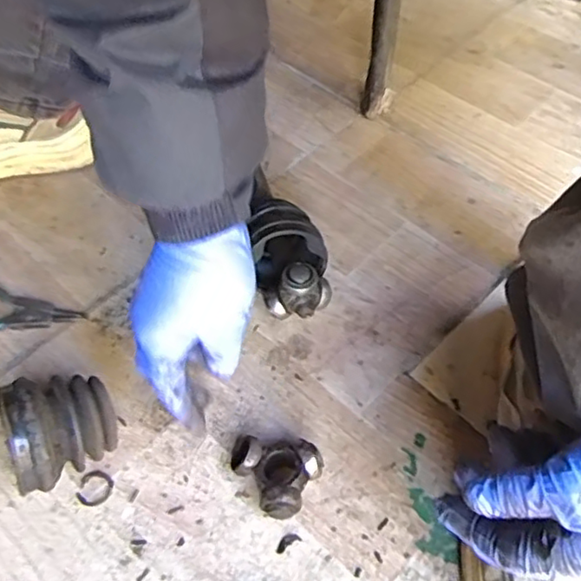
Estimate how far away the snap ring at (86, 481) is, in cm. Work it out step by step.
Endpoints: (75, 493), (111, 493)
Physical size ≈ 2.8 cm
Size in the image = 111 − 75 = 36 px
Focal length ≈ 630 px
Distance from the camera = focal length × physical size / size in the image = 630 × 2.8 / 36 = 49.0 cm
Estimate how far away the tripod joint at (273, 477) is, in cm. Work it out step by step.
Endpoints: (230, 465), (323, 465)
Physical size ≈ 7.2 cm
Size in the image = 323 − 230 = 93 px
Distance from the camera = focal length × physical size / size in the image = 630 × 7.2 / 93 = 48.8 cm
